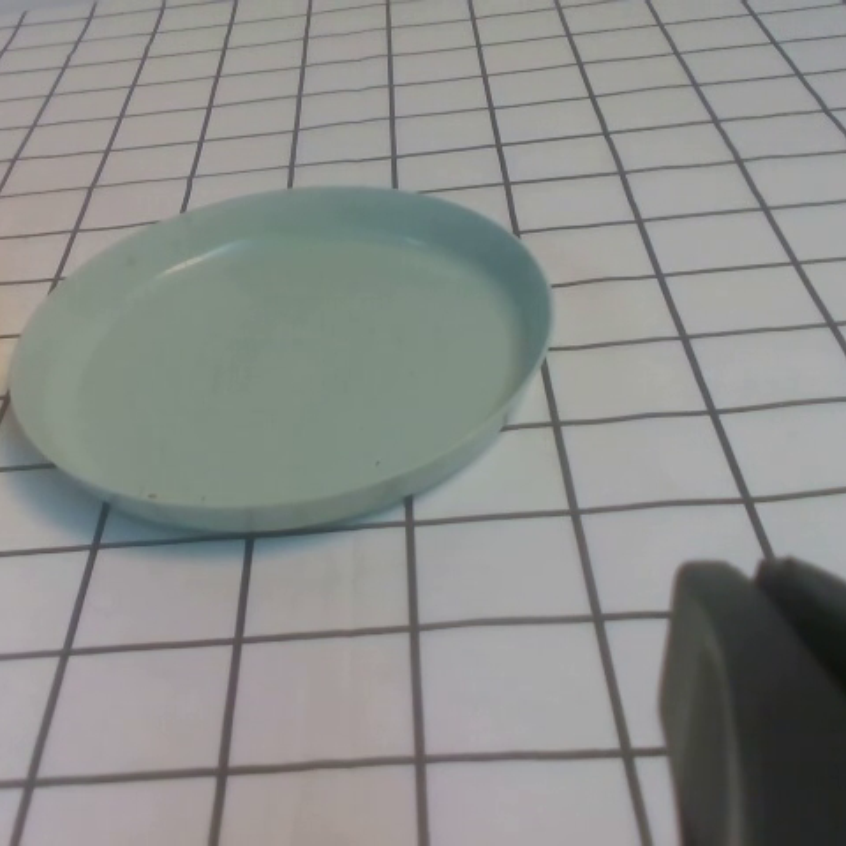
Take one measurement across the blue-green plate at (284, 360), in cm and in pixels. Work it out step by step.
Actual span ~ 18.6 cm
Opposite edges: (15, 405), (551, 316)
Span in the image = sqrt((551 - 15)**2 + (405 - 316)**2) = 543 px
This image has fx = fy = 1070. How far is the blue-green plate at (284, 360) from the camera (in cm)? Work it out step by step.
Distance from the camera = focal length * actual span / span in the image = 1070 * 18.6 / 543 = 36.7 cm
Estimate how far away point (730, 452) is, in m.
0.33
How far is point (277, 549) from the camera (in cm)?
32.1
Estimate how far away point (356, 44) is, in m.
0.61
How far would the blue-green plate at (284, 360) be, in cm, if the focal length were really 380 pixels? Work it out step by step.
Distance from the camera = focal length * actual span / span in the image = 380 * 18.6 / 543 = 13.0 cm
